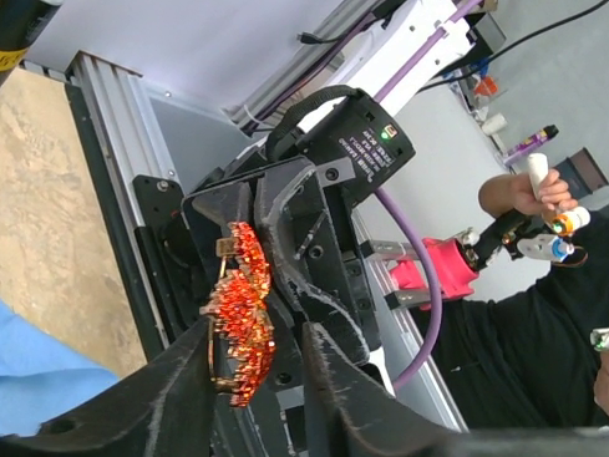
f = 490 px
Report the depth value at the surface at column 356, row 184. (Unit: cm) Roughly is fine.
~30 cm
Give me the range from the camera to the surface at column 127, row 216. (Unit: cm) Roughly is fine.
~55 cm
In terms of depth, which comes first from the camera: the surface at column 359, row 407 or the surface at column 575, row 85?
the surface at column 359, row 407
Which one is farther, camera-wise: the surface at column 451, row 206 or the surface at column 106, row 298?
the surface at column 451, row 206
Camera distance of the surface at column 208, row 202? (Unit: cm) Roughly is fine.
~20 cm
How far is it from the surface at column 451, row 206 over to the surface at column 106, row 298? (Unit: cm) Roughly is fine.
~207 cm
